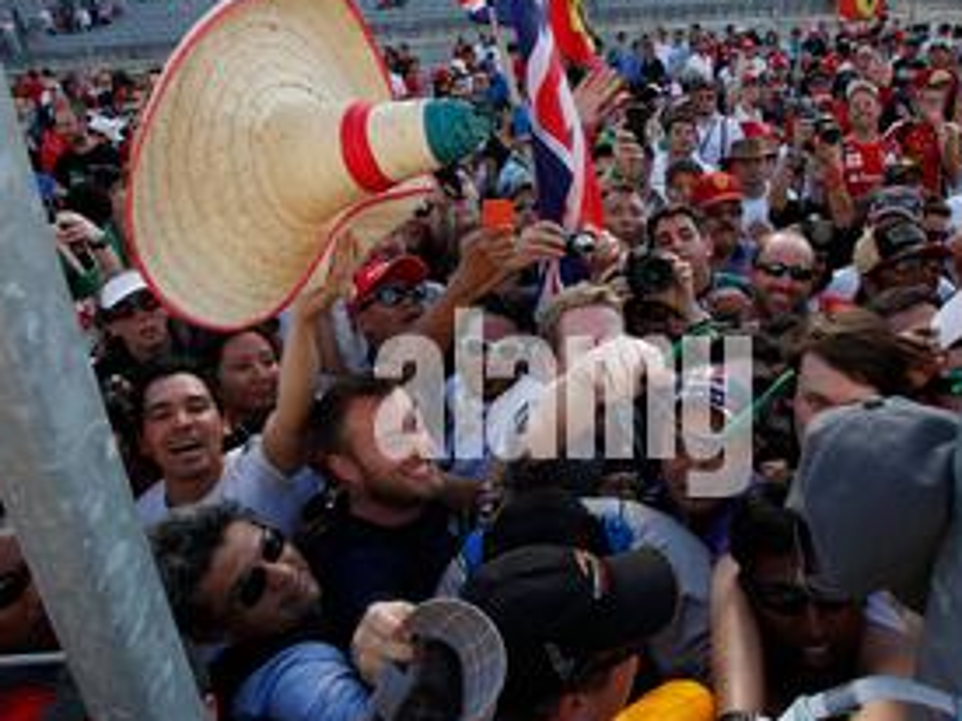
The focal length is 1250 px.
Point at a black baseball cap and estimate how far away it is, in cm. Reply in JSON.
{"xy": [568, 610], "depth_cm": 150.4}
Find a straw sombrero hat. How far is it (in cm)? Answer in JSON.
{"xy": [278, 152], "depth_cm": 178.7}
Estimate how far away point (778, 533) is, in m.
1.778
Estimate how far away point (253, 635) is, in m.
1.865
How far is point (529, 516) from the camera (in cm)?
178.4
